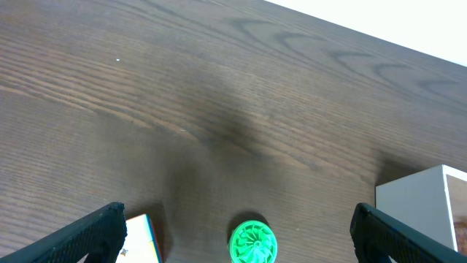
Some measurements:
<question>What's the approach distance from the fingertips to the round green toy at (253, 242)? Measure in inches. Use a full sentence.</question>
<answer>The axial distance from the jaws to the round green toy at (253, 242) is 4.1 inches.</answer>
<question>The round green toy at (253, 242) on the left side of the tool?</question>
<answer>No</answer>
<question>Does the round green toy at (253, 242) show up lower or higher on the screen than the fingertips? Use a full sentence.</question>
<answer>The round green toy at (253, 242) is lower in the image.</answer>
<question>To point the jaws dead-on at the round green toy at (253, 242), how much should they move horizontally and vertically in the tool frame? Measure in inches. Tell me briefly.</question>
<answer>Move 0.8 inches right and 5.6 inches down.</answer>
